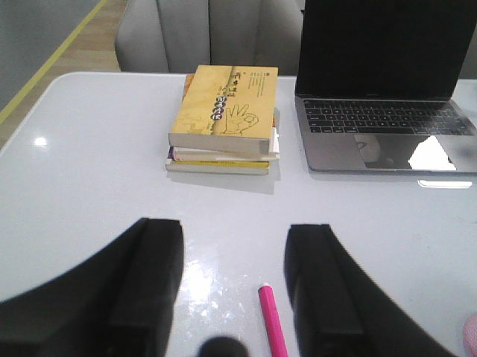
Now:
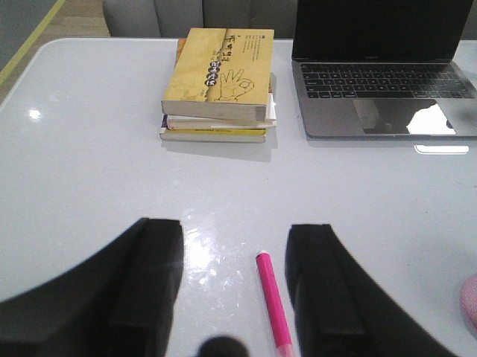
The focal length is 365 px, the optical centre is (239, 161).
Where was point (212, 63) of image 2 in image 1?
[218, 98]
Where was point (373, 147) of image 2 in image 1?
[375, 182]
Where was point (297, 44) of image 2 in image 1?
[300, 81]
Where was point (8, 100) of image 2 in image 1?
[20, 129]
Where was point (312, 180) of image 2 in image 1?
[315, 213]
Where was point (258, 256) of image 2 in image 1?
[260, 288]
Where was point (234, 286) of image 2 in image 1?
[235, 319]
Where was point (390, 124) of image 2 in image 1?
[391, 159]
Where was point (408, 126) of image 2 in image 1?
[409, 161]
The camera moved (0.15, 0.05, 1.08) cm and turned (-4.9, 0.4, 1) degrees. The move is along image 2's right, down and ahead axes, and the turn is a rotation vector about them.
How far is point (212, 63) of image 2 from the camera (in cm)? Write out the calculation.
Match in image 1: (218, 98)
Lens distortion: small
With the camera's turn undone = (218, 98) rotated by (4.9, -0.4, -1) degrees = (214, 66)
Parallax in y = 66 - 63 = 3 px, too small to triangulate
Depth: about 56.2 cm
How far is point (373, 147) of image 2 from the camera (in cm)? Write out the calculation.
Match in image 1: (375, 182)
Lens distortion: small
With the camera's turn undone = (375, 182) rotated by (4.9, -0.4, -1) degrees = (372, 148)
Parallax in x = 372 - 373 = -1 px, too small to triangulate
Depth: about 53.3 cm
